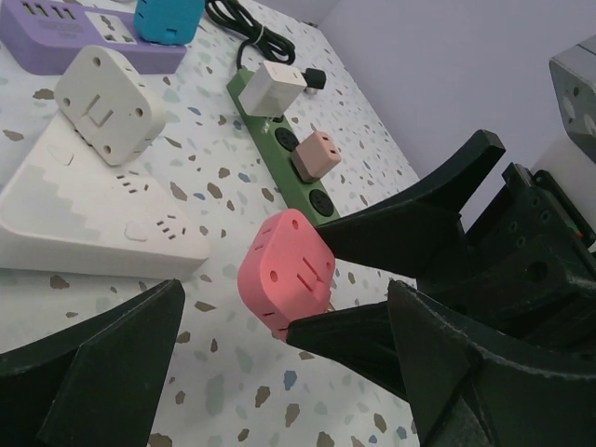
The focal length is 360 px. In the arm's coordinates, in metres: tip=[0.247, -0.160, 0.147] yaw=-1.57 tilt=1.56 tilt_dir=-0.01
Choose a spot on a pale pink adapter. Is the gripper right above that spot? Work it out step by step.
Pale pink adapter: at (286, 270)
Going straight down, the gripper lands at: (151, 376)
Gap right in the picture ≈ 0.017 m
Gap up in the picture ≈ 0.026 m
Picture right, in the arm's axes = (cos(yaw), sin(yaw)) = (cos(-1.57), sin(-1.57)) = (0.001, -1.000)
Picture up, in the arm's axes = (-sin(yaw), cos(yaw)) = (1.000, 0.001)
Move = gap right * picture right + gap up * picture up = 0.017 * (0.001, -1.000) + 0.026 * (1.000, 0.001) = (0.026, -0.017) m
New position = tip + move = (0.247, -0.160) + (0.026, -0.017) = (0.273, -0.177) m
Distance to move = sqrt(0.026^2 + (-0.017)^2) = 0.031 m
Lined up (within 0.02 m)? 0.031 >= 0.02, so no
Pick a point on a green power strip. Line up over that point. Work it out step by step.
Green power strip: at (307, 197)
Going straight down, the gripper lands at: (151, 376)
Gap right in the picture ≈ 0.111 m
Gap up in the picture ≈ 0.211 m
Picture right, in the arm's axes = (cos(yaw), sin(yaw)) = (cos(-1.57), sin(-1.57)) = (0.001, -1.000)
Picture up, in the arm's axes = (-sin(yaw), cos(yaw)) = (1.000, 0.001)
Move = gap right * picture right + gap up * picture up = 0.111 * (0.001, -1.000) + 0.211 * (1.000, 0.001) = (0.211, -0.111) m
New position = tip + move = (0.247, -0.160) + (0.211, -0.111) = (0.458, -0.271) m
Distance to move = sqrt(0.211^2 + (-0.111)^2) = 0.238 m
Lined up before moving (within 0.02 m)? 0.238 >= 0.02, so no
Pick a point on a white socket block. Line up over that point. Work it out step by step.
White socket block: at (276, 84)
Going straight down, the gripper lands at: (151, 376)
Gap right in the picture ≈ 0.025 m
Gap up in the picture ≈ 0.284 m
Picture right, in the arm's axes = (cos(yaw), sin(yaw)) = (cos(-1.57), sin(-1.57)) = (0.001, -1.000)
Picture up, in the arm's axes = (-sin(yaw), cos(yaw)) = (1.000, 0.001)
Move = gap right * picture right + gap up * picture up = 0.025 * (0.001, -1.000) + 0.284 * (1.000, 0.001) = (0.284, -0.025) m
New position = tip + move = (0.247, -0.160) + (0.284, -0.025) = (0.531, -0.185) m
Distance to move = sqrt(0.284^2 + (-0.025)^2) = 0.285 m
Lined up before moving (within 0.02 m)? 0.285 >= 0.02, so no
